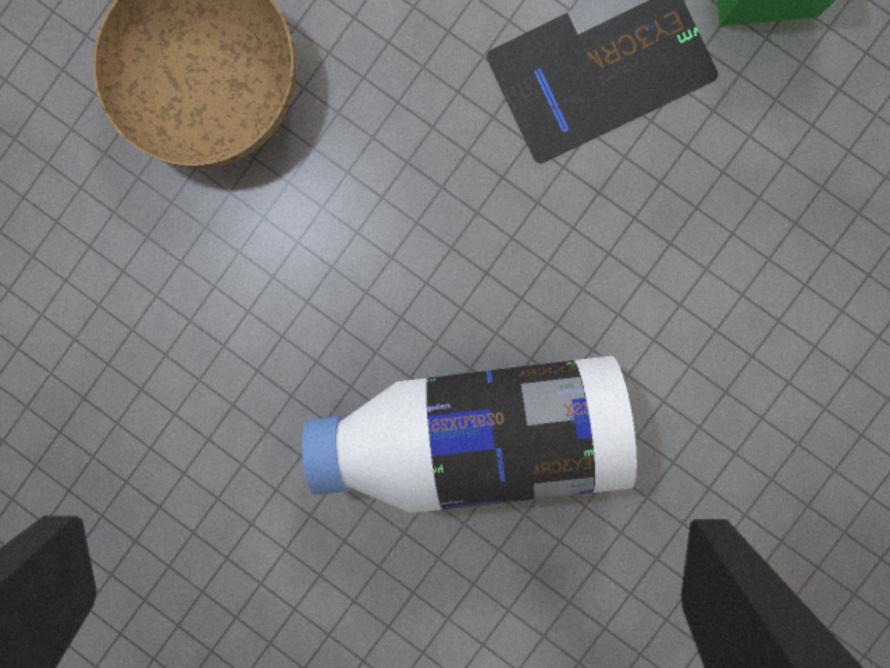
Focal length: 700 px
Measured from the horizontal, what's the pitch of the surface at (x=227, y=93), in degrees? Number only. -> 0
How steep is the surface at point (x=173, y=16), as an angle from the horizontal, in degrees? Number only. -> 41
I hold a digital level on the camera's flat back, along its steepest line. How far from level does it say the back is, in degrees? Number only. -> 3
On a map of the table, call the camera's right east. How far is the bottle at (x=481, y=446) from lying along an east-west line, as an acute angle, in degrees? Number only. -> 7
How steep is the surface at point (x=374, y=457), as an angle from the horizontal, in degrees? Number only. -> 28
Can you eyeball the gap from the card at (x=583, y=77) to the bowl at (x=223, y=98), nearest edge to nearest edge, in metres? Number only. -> 0.081
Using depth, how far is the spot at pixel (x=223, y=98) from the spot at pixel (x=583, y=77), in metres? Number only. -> 0.156
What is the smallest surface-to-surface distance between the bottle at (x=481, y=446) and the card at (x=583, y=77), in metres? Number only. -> 0.088
